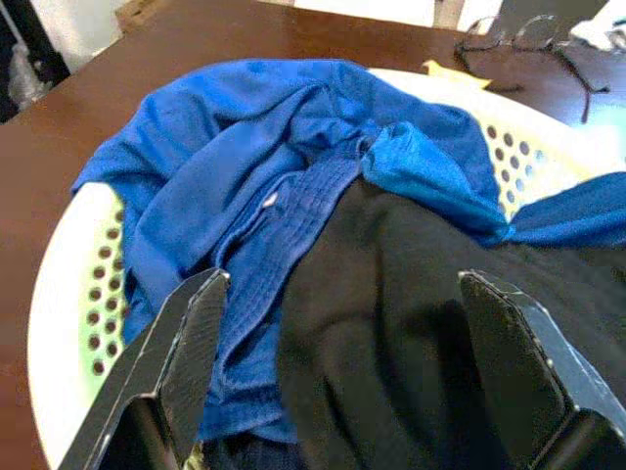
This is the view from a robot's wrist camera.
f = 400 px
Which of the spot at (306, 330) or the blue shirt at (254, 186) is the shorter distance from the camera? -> The spot at (306, 330)
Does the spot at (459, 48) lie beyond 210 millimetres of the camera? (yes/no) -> Yes
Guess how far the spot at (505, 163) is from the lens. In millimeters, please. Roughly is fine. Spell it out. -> Two hundred fifty-two millimetres
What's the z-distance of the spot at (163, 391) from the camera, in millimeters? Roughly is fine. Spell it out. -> Sixty-nine millimetres
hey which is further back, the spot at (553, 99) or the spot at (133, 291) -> The spot at (553, 99)
